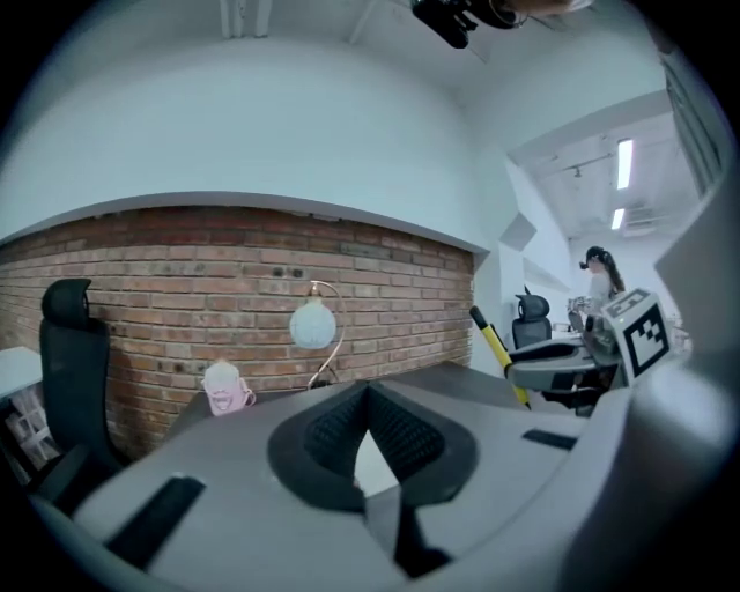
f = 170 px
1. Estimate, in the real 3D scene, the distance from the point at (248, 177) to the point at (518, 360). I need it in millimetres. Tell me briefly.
The Euclidean distance from the point at (248, 177) to the point at (518, 360) measures 773 millimetres.
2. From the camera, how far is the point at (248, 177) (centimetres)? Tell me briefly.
The point at (248, 177) lies at roughly 42 centimetres from the camera.
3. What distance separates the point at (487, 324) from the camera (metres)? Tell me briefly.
The point at (487, 324) lies at roughly 0.18 metres from the camera.
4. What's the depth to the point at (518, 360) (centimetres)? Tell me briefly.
Relative to the camera, the point at (518, 360) sits at a depth of 18 centimetres.
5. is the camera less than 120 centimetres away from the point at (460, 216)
yes
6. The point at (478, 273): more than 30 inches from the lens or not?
yes
